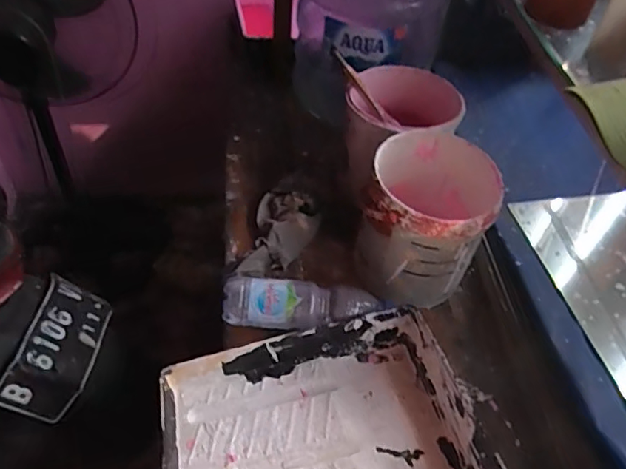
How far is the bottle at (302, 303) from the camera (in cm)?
72.0
